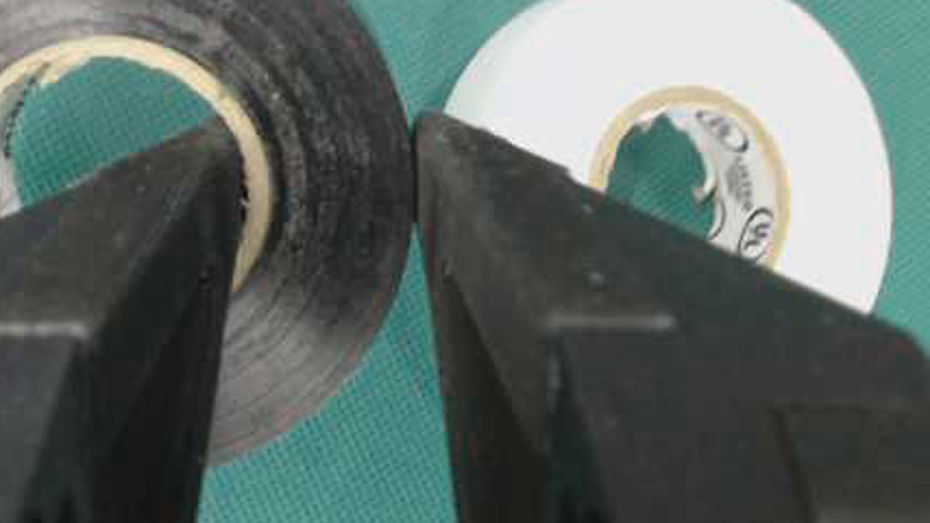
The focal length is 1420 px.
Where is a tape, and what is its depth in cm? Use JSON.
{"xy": [702, 49], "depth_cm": 23.0}
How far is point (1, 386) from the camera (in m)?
0.077
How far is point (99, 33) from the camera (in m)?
0.157
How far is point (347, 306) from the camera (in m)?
0.162
